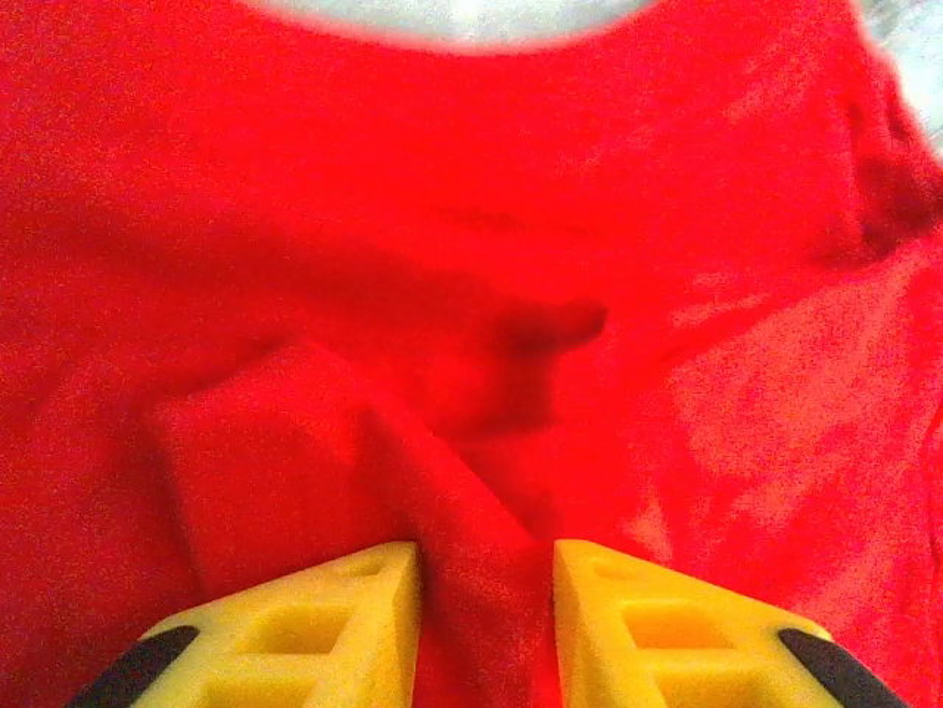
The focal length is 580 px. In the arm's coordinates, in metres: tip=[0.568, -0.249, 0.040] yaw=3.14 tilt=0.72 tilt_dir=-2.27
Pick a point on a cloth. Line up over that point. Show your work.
Cloth: pixel (348, 294)
Going straight down, the gripper lands at: (486, 572)
Offset right in the image ≈ -0.019 m
Offset up in the image ≈ 0.046 m
Image right, in the arm's axes = (cos(yaw), sin(yaw)) = (cos(3.14), sin(3.14)) = (-1.000, 0.002)
Image up, in the arm's axes = (-sin(yaw), cos(yaw)) = (-0.002, -1.000)
Move = offset right * image right + offset up * image up = -0.019 * (-1.000, 0.002) + 0.046 * (-0.002, -1.000) = (0.019, -0.046) m
New position = tip + move = (0.568, -0.249) + (0.019, -0.046) = (0.587, -0.295) m
Length of the move = sqrt(0.019^2 + (-0.046)^2) = 0.050 m
Lined up to begin with (within 0.02 m)? 0.050 >= 0.02, so no
